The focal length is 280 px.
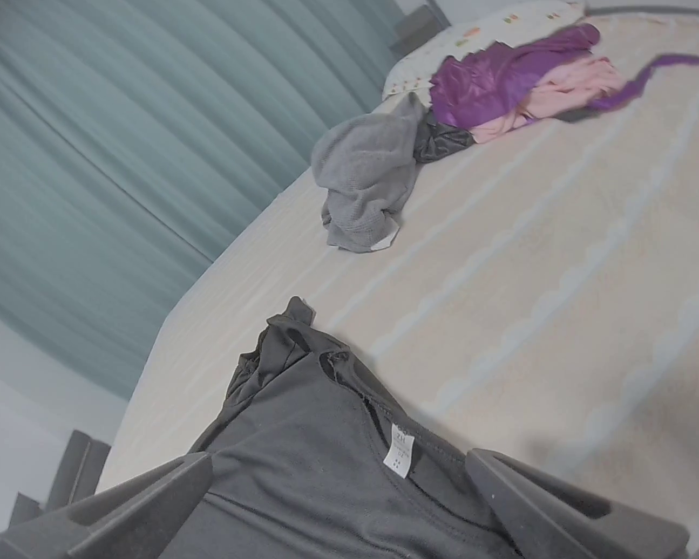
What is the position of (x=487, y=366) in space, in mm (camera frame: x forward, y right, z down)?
(166, 91, 54)

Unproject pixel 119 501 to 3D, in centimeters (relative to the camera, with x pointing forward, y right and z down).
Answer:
(4.1, -5.6, 5.2)

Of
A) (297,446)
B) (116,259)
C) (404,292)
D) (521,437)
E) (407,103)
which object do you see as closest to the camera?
(521,437)

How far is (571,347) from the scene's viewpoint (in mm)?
138

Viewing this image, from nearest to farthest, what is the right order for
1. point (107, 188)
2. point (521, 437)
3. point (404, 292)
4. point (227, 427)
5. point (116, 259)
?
point (521, 437)
point (404, 292)
point (227, 427)
point (107, 188)
point (116, 259)

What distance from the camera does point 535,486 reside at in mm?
53

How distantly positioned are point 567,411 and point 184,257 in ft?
5.81

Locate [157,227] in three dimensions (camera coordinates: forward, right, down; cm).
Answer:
(138.1, -107.7, -32.1)

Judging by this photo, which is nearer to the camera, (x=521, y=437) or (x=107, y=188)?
(x=521, y=437)

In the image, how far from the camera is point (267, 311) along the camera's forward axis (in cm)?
43.7

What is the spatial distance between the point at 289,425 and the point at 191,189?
1.50 meters

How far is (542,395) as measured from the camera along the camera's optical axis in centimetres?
13.2

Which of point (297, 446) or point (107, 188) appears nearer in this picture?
point (297, 446)

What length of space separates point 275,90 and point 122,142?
83.1 centimetres

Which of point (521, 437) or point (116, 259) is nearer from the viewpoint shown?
point (521, 437)

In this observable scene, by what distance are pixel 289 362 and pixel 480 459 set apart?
0.810 ft

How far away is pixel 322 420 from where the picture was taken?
0.710 ft

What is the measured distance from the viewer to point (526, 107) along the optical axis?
0.32 meters

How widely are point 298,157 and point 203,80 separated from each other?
2.031 ft

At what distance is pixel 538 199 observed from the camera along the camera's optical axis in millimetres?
231

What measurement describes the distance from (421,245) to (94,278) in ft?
6.62

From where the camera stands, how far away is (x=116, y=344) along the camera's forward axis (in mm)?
1632

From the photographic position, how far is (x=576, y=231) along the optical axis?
184 millimetres
